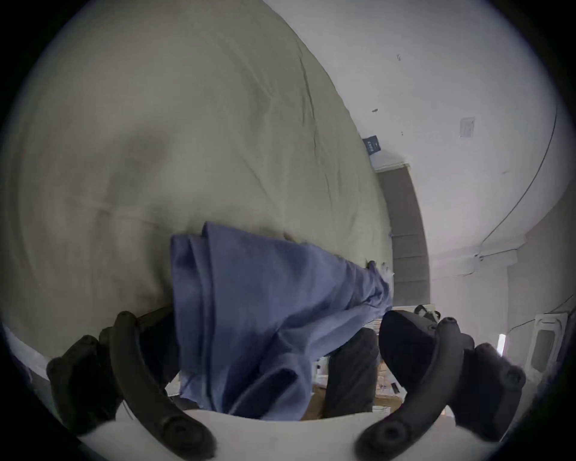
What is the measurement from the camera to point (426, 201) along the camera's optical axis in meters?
1.652

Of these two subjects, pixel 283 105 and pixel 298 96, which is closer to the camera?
pixel 283 105

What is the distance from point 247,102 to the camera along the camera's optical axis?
14.9 centimetres

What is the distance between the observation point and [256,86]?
0.161 metres

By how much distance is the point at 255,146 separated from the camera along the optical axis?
156 mm

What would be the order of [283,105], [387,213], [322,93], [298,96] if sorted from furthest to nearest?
[387,213] → [322,93] → [298,96] → [283,105]

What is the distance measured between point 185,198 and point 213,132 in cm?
6.4

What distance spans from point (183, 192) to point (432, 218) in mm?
2854

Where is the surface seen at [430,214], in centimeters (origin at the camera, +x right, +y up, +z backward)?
(199.1, 23.6, -183.5)

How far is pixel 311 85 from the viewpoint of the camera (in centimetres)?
33.2

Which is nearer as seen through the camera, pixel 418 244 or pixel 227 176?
pixel 227 176

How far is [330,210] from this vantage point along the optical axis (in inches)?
11.33

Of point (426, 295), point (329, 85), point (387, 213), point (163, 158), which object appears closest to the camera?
point (163, 158)

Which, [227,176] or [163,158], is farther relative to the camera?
[227,176]

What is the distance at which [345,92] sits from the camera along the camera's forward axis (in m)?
0.794

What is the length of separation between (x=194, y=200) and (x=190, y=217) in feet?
0.041

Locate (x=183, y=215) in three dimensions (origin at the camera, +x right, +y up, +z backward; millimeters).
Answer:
(-66, 10, -95)

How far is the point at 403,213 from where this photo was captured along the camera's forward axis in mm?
1073

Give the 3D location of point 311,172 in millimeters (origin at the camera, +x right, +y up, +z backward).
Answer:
(35, 90, -247)

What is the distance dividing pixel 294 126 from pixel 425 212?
248.4 cm

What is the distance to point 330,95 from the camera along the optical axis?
51.3cm

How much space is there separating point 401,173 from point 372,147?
340 mm

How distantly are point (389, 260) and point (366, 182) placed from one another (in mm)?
564
